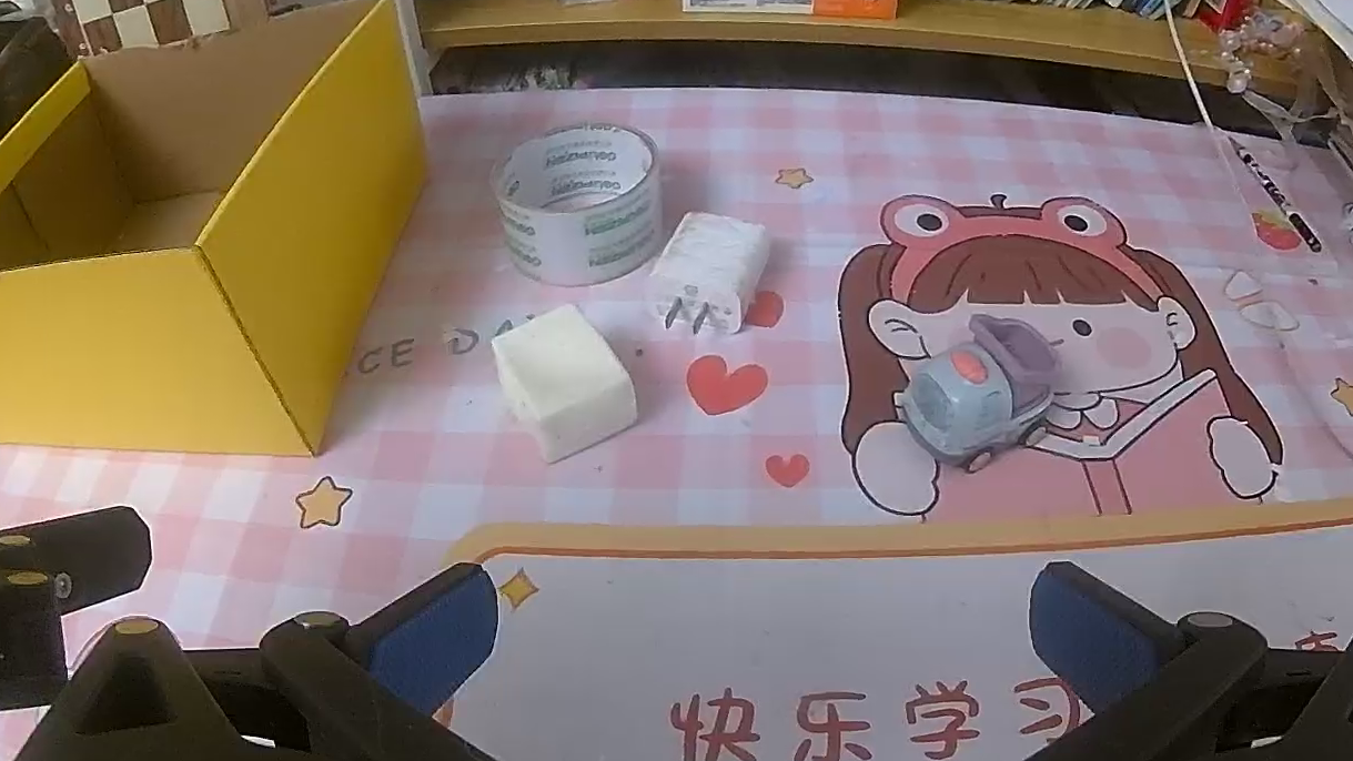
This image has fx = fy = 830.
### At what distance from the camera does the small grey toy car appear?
296mm

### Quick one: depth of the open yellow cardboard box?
252mm

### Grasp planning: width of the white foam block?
46mm

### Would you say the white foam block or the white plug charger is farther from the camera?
the white plug charger

